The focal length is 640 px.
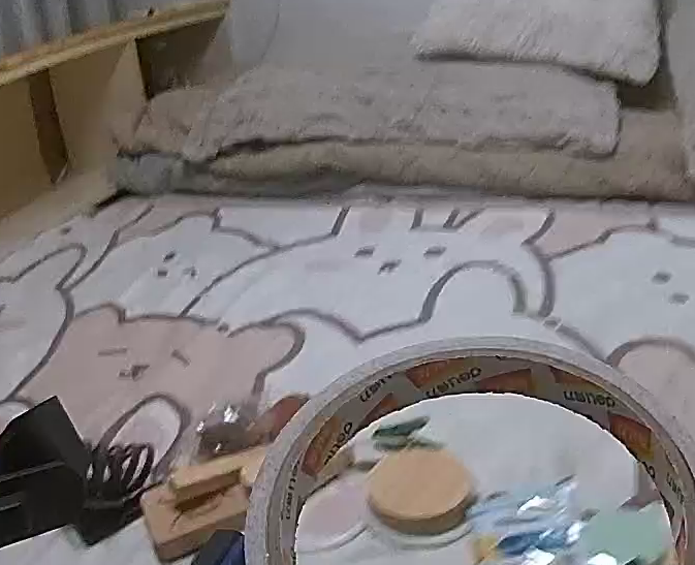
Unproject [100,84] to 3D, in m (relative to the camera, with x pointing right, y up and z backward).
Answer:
(-0.495, 0.392, -1.150)

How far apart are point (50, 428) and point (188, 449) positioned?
321 millimetres

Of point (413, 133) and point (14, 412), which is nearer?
point (14, 412)

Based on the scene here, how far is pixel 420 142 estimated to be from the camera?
888 millimetres

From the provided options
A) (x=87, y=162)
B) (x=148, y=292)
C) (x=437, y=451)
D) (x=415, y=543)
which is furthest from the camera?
(x=87, y=162)

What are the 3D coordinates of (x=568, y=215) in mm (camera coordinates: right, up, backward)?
(269, 87, -753)

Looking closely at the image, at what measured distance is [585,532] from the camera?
1.058 ft

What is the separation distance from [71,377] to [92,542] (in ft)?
0.82

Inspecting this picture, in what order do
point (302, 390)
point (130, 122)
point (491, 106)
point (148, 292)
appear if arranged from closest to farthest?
point (302, 390), point (148, 292), point (491, 106), point (130, 122)

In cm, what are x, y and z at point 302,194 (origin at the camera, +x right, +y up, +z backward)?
(-7.0, 13.1, -95.1)

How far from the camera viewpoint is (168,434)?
20.04 inches

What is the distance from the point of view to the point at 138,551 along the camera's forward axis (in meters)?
0.39

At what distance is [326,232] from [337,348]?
0.27 m

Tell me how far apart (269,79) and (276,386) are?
61.4cm

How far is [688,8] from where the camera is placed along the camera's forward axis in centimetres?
94.8

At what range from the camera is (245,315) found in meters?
0.67

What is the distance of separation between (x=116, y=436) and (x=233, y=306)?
0.718 feet

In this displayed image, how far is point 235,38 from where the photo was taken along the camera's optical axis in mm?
1397

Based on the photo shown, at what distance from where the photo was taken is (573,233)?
0.70 m

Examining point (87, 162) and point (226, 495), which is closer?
point (226, 495)

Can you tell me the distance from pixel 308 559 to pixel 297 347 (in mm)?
256

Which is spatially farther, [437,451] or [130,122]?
[130,122]

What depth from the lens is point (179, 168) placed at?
40.43 inches
